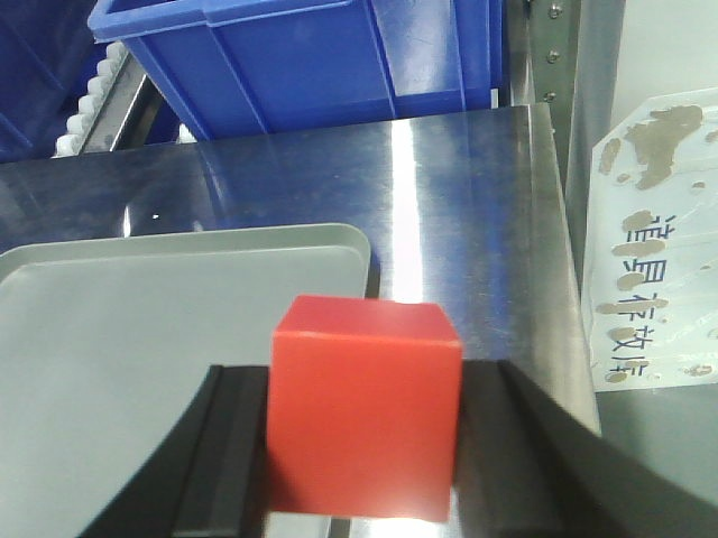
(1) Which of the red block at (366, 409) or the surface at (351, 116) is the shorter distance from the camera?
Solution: It's the red block at (366, 409).
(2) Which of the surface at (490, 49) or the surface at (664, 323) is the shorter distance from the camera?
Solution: It's the surface at (490, 49).
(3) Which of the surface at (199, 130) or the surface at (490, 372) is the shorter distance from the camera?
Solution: It's the surface at (490, 372).
